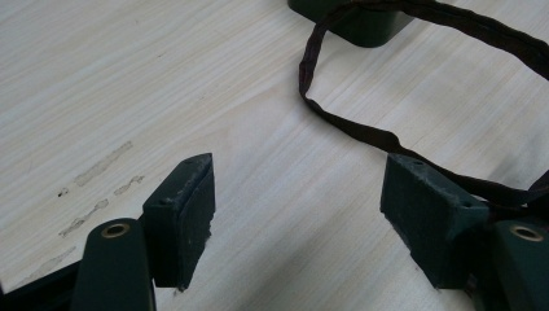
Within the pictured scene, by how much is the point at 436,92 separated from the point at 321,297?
14.8 cm

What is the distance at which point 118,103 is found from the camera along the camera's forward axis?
0.635 ft

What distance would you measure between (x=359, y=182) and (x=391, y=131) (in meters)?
0.042

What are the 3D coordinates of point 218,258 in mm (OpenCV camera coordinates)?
(-28, 52, 141)

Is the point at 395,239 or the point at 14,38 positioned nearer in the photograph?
the point at 395,239

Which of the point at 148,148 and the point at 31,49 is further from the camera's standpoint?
the point at 31,49

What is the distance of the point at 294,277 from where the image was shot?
135mm

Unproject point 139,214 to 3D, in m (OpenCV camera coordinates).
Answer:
(-0.075, 0.032, 0.154)

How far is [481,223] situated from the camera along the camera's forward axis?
2.62 inches

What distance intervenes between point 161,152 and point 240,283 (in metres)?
0.091

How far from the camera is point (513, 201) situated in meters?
0.117

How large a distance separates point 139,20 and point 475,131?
0.266 metres

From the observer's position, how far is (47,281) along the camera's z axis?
61mm

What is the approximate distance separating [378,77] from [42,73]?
24.9 centimetres

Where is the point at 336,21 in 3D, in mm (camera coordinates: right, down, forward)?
(44, -97, 202)

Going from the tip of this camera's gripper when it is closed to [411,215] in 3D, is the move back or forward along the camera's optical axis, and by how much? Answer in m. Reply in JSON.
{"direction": "back", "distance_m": 0.029}

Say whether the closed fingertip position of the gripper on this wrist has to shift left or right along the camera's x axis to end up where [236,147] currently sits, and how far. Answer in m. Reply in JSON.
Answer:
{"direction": "left", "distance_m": 0.033}

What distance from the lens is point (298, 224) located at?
147 mm

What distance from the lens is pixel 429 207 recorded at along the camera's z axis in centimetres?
7.6

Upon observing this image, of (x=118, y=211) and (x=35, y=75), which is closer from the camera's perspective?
(x=118, y=211)

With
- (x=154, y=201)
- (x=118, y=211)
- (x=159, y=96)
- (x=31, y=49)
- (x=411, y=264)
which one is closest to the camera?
(x=154, y=201)

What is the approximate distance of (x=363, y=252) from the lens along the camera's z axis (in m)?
0.139

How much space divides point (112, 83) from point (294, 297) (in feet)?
0.617

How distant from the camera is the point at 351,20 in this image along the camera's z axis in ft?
0.639

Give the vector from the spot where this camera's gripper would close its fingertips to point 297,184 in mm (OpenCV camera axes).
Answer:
(3, 9, 44)

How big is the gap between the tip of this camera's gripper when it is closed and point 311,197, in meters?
0.045

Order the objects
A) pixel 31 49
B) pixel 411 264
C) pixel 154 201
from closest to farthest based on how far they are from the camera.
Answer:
1. pixel 154 201
2. pixel 411 264
3. pixel 31 49
